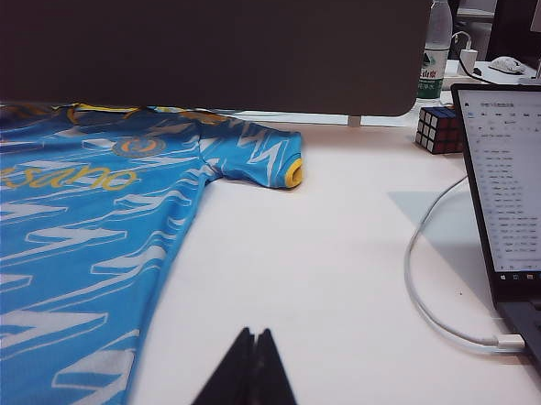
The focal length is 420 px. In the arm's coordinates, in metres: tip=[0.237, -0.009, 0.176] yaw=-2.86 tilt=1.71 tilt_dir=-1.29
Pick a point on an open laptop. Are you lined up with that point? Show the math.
Open laptop: at (532, 195)
Going straight down, the gripper lands: below the picture
Gap right in the picture ≈ 0.210 m
Gap up in the picture ≈ 0.258 m
Picture right, in the arm's axes = (cos(yaw), sin(yaw)) = (cos(-2.86), sin(-2.86)) = (-0.961, -0.278)
Picture up, in the arm's axes = (-sin(yaw), cos(yaw)) = (0.278, -0.961)
Move = gap right × picture right + gap up × picture up = 0.210 × (-0.961, -0.278) + 0.258 × (0.278, -0.961) = (-0.130, -0.306) m
Goal = tip + move = (0.237, -0.009) + (-0.130, -0.306) = (0.107, -0.315) m
Distance to move = √((-0.130)² + (-0.306)²) = 0.332 m
Lined up (within 0.02 m)? 0.332 ≥ 0.02, so no
